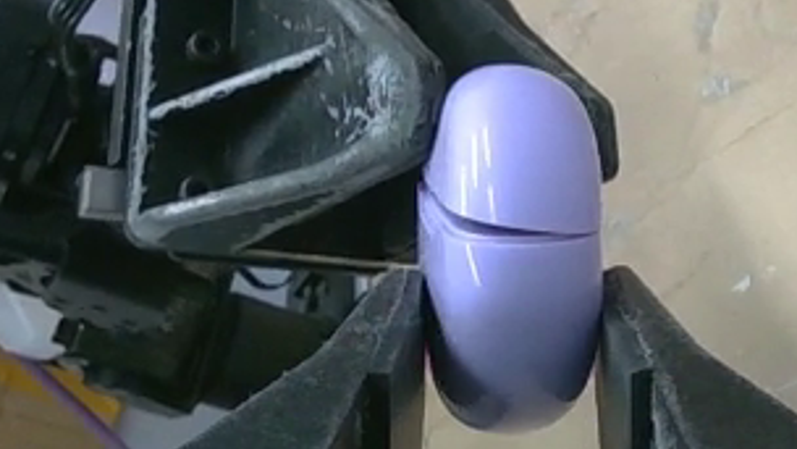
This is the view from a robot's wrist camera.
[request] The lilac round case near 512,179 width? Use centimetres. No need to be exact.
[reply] 2
